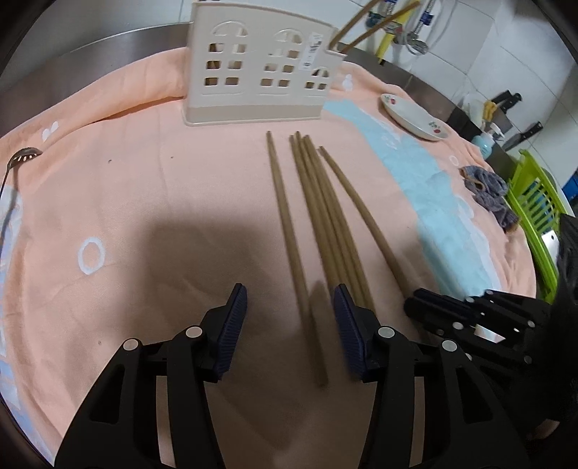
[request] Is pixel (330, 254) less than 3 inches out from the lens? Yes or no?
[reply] No
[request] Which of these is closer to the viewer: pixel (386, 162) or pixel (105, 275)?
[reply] Pixel (105, 275)
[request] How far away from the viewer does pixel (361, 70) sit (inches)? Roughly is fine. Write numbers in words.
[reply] Fifteen inches
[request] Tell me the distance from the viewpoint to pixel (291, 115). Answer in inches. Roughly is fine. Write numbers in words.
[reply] Ten inches
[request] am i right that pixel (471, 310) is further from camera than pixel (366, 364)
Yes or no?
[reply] Yes
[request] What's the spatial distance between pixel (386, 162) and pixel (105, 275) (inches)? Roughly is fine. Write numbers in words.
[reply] Thirteen inches
